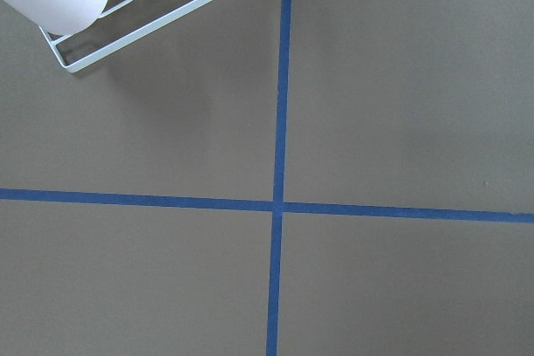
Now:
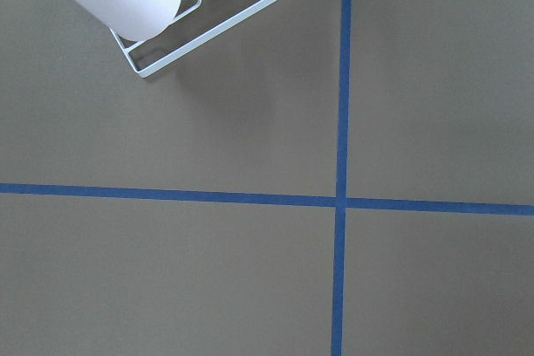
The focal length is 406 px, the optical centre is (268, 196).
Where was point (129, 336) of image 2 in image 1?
[55, 347]
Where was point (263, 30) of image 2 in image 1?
[200, 28]
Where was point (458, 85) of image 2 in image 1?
[392, 93]
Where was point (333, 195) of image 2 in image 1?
[270, 199]
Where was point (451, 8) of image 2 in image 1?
[387, 17]
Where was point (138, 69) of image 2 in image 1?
[66, 63]
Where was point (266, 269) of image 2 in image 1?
[202, 274]
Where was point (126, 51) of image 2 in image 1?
[52, 43]
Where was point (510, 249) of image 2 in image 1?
[437, 253]
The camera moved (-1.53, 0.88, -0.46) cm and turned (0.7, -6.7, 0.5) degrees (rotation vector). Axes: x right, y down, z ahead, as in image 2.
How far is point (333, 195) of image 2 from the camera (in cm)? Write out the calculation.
Match in image 1: (270, 199)
Lens distortion: small
Corrected for the turn = (270, 199) rotated by (-0.7, 6.7, -0.5) degrees = (318, 204)
Shift in x = 318 - 333 = -15 px
Pixels from centre = 318 - 268 = 50 px
Depth = (focal length * move right - pixels from centre * move ahead) / shift = (406 * (-1.53) - 50 * (-0.46)) / (-15) = (-621.18 - (-23)) / (-15) = -598.18 / (-15) = 39.9 cm
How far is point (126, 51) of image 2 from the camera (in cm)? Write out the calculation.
Match in image 1: (52, 43)
Lens distortion: small
Corrected for the turn = (52, 43) rotated by (-0.7, 6.7, -0.5) degrees = (109, 58)
Shift in x = 109 - 126 = -17 px
Pixels from centre = 109 - 268 = -159 px
Depth = (focal length * move right - pixels from centre * move ahead) / shift = (406 * (-1.53) - (-159) * (-0.46)) / (-17) = (-621.18 - 73.14) / (-17) = -694.32 / (-17) = 40.8 cm
